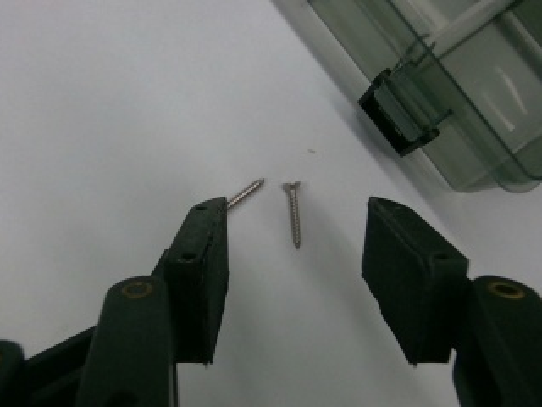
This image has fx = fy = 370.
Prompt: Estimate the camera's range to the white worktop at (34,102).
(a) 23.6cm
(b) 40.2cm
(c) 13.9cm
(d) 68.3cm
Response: c

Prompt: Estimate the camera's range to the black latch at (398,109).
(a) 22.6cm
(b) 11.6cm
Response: b

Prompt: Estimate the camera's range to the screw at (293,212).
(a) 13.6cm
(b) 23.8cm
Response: a

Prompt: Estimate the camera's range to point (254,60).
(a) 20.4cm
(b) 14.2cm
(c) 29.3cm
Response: b

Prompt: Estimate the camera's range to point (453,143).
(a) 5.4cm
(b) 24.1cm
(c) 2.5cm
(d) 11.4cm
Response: d

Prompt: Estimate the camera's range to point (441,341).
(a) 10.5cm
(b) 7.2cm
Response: b

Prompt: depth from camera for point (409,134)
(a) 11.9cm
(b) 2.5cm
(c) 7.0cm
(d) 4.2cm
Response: a

